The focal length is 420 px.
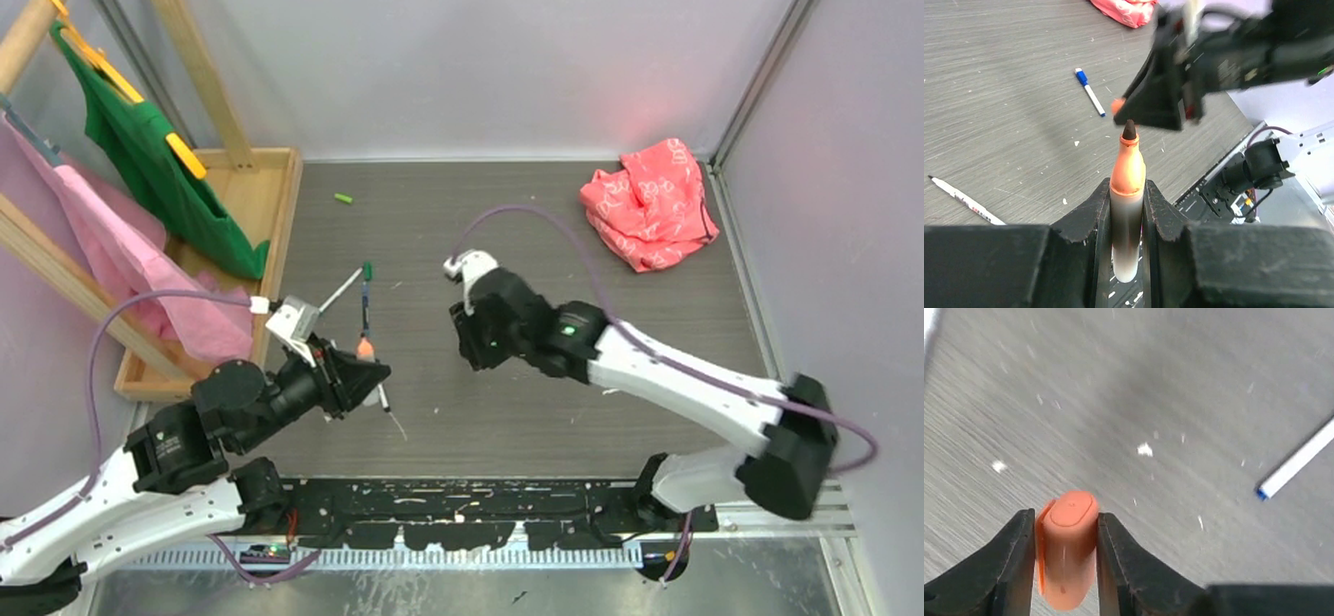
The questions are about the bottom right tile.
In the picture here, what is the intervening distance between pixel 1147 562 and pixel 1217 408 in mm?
217

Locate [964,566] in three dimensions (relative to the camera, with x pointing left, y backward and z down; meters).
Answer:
(0.036, -0.088, 0.023)

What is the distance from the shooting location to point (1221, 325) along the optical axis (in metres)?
0.29

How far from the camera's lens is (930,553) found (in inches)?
11.91

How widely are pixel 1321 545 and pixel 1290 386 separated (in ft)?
0.37

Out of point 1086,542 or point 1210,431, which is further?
point 1210,431

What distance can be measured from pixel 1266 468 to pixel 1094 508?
7.80 inches

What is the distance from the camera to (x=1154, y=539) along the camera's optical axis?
0.30 meters

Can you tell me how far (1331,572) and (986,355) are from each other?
11.37 inches

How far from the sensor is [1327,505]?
30.6 cm

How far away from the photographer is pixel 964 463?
0.30m

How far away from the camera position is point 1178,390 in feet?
0.97

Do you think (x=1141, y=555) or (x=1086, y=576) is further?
(x=1086, y=576)

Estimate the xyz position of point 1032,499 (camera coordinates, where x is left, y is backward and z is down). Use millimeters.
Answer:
(71, -300, 28)

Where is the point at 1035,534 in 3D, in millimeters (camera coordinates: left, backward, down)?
(30, -129, 23)

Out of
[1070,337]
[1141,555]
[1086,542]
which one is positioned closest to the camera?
[1141,555]

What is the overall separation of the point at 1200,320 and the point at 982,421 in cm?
16.8

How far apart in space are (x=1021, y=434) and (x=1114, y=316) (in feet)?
0.35

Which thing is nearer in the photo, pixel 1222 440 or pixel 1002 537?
pixel 1002 537

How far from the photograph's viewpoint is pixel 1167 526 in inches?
11.99

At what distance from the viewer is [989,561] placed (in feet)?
0.30

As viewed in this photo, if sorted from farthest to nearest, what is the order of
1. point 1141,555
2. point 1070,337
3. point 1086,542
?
point 1070,337
point 1086,542
point 1141,555

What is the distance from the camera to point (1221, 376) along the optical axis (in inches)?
11.61
